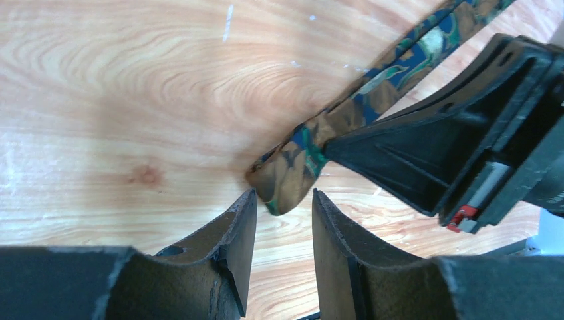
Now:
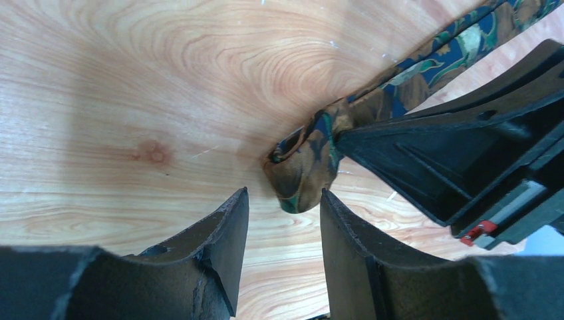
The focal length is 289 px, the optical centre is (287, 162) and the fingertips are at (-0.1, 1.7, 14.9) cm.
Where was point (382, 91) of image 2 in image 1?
[352, 100]
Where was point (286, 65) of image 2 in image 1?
[253, 87]
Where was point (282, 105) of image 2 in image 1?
[255, 122]
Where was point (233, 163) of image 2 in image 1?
[217, 177]
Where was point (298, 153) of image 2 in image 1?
[271, 162]
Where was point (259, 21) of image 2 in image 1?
[224, 55]
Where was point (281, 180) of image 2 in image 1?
[258, 186]
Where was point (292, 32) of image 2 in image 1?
[254, 59]
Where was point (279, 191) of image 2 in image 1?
[260, 196]
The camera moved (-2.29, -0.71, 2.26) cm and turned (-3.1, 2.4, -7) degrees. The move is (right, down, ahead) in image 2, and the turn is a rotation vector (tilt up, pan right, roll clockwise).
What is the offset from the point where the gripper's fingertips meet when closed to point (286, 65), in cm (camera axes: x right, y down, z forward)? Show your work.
Match in image 1: (253, 87)
Lens distortion: small
Corrected for the turn = (253, 87) rotated by (3.1, -2.4, 7) degrees = (251, 65)
Parallax in x = 251 - 286 = -35 px
Pixels from centre = 251 - 287 = -36 px
Depth = (focal length * move right - pixels from centre * move ahead) / parallax = (289 * (-2.29) - (-36) * 2.26) / (-35) = (-661.81 - (-81.36)) / (-35) = -580.45 / (-35) = 16.6 cm
Right of the camera = (x - centre x) * depth / focal length = (286 - 287) * 16.6 / 289 = -0.1 cm
Down from the camera = (y - centre y) * depth / focal length = (65 - 162) * 16.6 / 289 = -5.6 cm
From the fingertips = (right, down, depth) - fingertips = (-0.1, -5.6, 16.6) - (-0.1, 1.7, 14.9) = (0.0, -7.3, 1.7) cm
Between the fingers? no
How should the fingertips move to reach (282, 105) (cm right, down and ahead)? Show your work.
Match in image 1: (255, 122)
Lens distortion: small
Corrected for the turn = (255, 122) rotated by (3.1, -2.4, 7) degrees = (249, 101)
Parallax in x = 249 - 282 = -33 px
Pixels from centre = 249 - 287 = -38 px
Depth = (focal length * move right - pixels from centre * move ahead) / parallax = (289 * (-2.29) - (-38) * 2.26) / (-33) = (-661.81 - (-85.88)) / (-33) = -575.93 / (-33) = 17.5 cm
Right of the camera = (x - centre x) * depth / focal length = (282 - 287) * 17.5 / 289 = -0.3 cm
Down from the camera = (y - centre y) * depth / focal length = (105 - 162) * 17.5 / 289 = -3.5 cm
From the fingertips = (right, down, depth) - fingertips = (-0.3, -3.5, 17.5) - (-0.1, 1.7, 14.9) = (-0.2, -5.2, 2.6) cm
Between the fingers? no
